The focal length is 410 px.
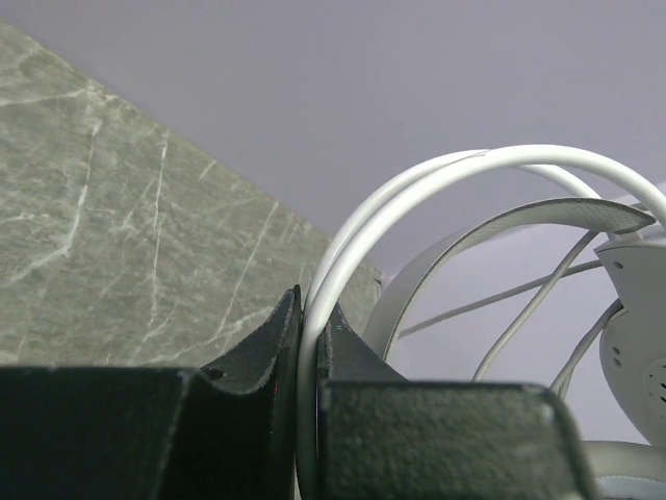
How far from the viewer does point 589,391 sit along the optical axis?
0.68 meters

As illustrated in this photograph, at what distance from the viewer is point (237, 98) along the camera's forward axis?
0.61 meters

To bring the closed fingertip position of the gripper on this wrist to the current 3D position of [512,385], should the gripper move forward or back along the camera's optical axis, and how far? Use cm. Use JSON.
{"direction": "back", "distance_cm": 11.5}

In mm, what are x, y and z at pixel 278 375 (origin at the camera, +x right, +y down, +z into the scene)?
(-10, 22, 75)

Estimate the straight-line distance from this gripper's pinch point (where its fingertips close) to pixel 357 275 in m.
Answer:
0.81

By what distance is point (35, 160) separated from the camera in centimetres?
49.2

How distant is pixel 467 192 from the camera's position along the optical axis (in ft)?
2.56

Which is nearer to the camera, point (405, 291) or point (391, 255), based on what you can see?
point (405, 291)

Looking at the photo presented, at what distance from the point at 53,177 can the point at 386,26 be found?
458 mm

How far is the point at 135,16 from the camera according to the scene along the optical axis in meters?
0.51

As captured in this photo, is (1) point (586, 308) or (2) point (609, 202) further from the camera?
(1) point (586, 308)

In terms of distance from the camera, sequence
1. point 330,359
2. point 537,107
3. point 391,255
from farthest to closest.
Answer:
point 391,255 → point 537,107 → point 330,359

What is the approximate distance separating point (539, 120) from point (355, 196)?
340 millimetres

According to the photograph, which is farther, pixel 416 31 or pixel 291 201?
pixel 291 201

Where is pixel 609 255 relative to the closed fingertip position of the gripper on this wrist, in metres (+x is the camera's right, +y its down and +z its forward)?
(0.129, -0.016, 0.030)

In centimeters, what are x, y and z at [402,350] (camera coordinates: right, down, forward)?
(16.5, 22.8, 95.2)

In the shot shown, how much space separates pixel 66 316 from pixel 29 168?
0.18 meters

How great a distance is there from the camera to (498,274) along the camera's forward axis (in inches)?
34.12

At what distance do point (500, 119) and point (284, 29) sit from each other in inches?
13.63

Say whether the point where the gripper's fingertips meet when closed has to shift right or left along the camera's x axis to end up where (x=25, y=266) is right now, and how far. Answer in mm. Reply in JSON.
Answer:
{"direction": "left", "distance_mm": 336}

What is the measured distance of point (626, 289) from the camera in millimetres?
180

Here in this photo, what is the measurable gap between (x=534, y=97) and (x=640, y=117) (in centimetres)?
17.5

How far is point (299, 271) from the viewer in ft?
2.63

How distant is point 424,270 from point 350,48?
47.9 cm

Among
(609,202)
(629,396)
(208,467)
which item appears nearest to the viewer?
(208,467)

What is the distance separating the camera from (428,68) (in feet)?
1.83

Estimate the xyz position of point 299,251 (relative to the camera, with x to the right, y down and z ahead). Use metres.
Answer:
(-0.065, -0.002, 0.819)
